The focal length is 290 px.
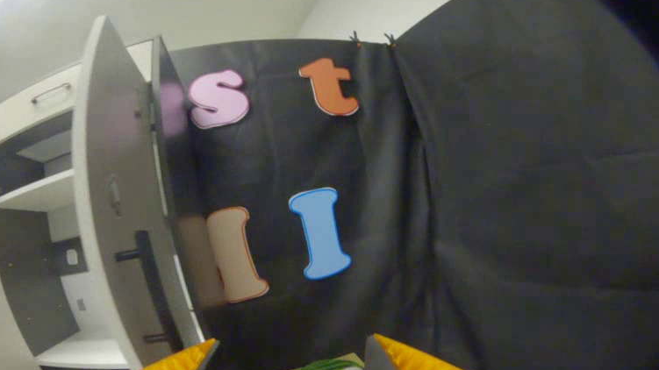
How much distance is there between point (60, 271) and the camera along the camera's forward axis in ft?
1.691

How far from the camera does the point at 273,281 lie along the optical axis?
2.615 feet

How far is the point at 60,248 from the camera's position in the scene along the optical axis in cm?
53.0

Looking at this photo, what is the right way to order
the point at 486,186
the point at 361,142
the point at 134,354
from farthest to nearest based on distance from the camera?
the point at 361,142 > the point at 486,186 > the point at 134,354

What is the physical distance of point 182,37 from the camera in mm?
1839

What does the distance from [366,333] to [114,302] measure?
36.04 inches

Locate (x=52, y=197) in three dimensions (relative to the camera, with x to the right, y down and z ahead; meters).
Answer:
(-0.681, -0.001, 0.447)

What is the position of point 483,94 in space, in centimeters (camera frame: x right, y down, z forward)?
(50.2, -34.8, 77.9)

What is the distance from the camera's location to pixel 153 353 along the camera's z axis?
18.7 cm

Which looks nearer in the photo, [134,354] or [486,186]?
[134,354]

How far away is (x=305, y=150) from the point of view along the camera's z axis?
904mm

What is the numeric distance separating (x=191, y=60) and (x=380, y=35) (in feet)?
2.872

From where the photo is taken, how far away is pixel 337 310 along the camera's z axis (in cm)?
85.4

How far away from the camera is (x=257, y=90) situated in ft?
2.932

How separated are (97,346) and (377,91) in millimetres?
1328

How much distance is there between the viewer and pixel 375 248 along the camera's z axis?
3.022ft

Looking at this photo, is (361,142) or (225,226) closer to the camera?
(225,226)

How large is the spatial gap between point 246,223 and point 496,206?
30.42 inches

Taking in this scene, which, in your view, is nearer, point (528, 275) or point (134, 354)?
point (134, 354)

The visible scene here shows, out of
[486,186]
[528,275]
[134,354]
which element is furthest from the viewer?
[486,186]

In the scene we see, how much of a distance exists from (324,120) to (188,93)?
47.2cm

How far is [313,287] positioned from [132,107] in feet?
2.496

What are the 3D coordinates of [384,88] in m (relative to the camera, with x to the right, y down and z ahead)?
(0.230, -0.442, 1.067)
